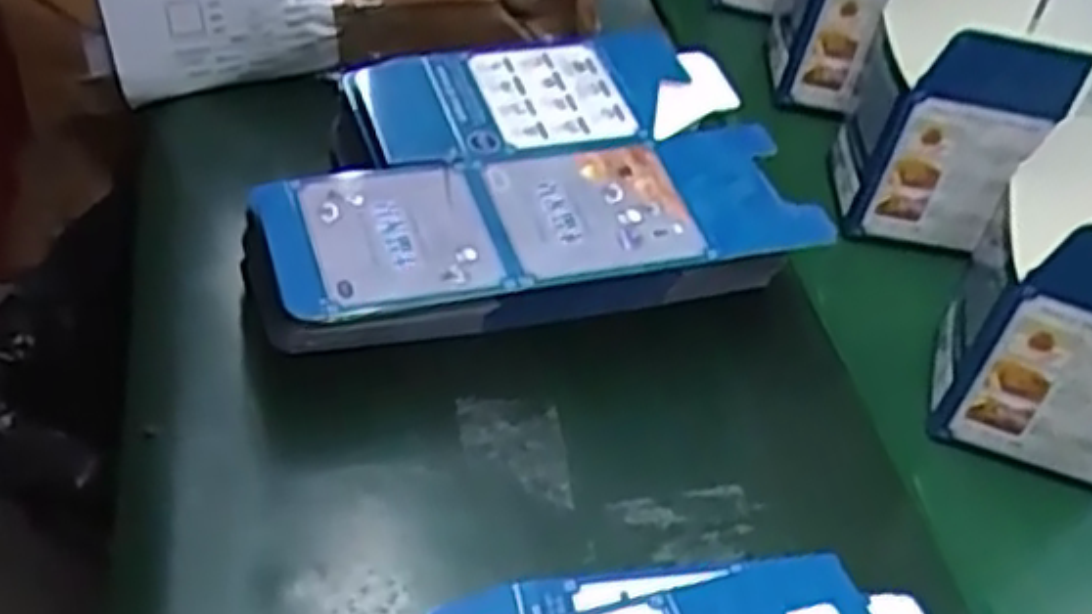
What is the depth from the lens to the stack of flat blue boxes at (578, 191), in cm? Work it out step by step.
Edge pixels: (248, 292), (828, 217)
Physical size parallel to the image plane ≈ 27.6 cm
Apparent size = sqrt((828 - 248)^2 + (292 - 217)^2) = 585 px
Focal length ≈ 1200 px
Depth = focal length * physical size / apparent size = 1200 * 27.6 / 585 = 56.6 cm
